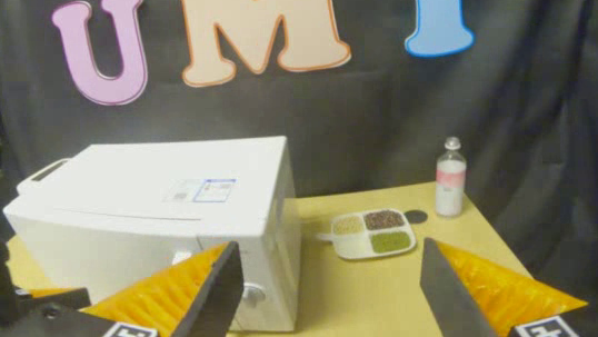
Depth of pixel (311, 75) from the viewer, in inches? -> about 28.3in
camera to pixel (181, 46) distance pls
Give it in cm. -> about 70.7cm
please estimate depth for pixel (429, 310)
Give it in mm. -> about 503mm
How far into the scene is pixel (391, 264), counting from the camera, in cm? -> about 62.6cm
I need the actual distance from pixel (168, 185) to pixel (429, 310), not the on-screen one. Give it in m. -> about 0.456m
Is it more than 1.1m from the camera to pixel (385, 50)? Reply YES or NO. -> NO
